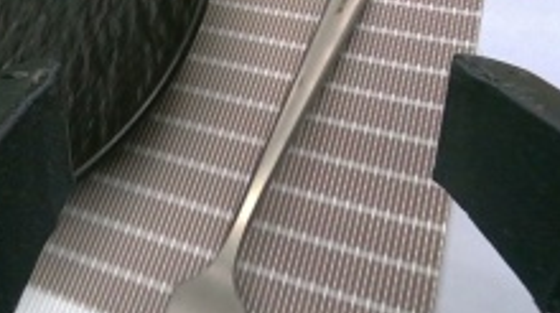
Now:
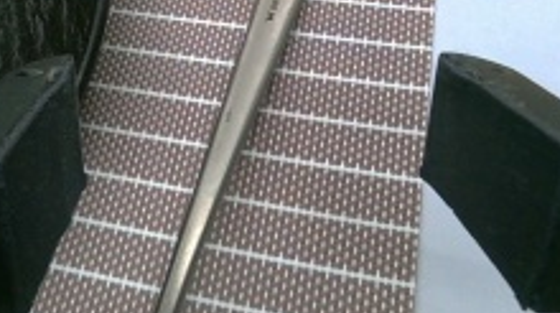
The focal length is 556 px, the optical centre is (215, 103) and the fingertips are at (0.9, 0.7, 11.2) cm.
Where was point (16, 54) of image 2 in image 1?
[133, 26]
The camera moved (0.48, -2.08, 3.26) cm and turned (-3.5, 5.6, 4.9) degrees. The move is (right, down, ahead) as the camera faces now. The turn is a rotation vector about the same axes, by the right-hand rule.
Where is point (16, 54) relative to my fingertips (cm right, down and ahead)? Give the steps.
Match in image 1: (133, 26)
Lens distortion: small
Corrected for the turn = (133, 26) rotated by (3.5, -5.6, -4.9) degrees = (67, -1)
Parallax in y = -1 − 54 = -55 px
Pixels from centre = -1 − 103 = -104 px
Depth = (focal length × move down − pixels from centre × move ahead) / parallax = (556 × (-2.08) − (-104) × 3.26) / (-55) = (-1156.48 − (-339.04)) / (-55) = -817.44 / (-55) = 14.9 cm
Right of the camera = (x − centre x) × depth / focal length = (16 − 215) × 14.9 / 556 = -5.3 cm
Down from the camera = (y − centre y) × depth / focal length = (54 − 103) × 14.9 / 556 = -1.3 cm
From the fingertips = (right, down, depth) − fingertips = (-5.3, -1.3, 14.9) − (0.9, 0.7, 11.2) = (-6.2, -2.0, 3.7) cm
Between the fingers? no
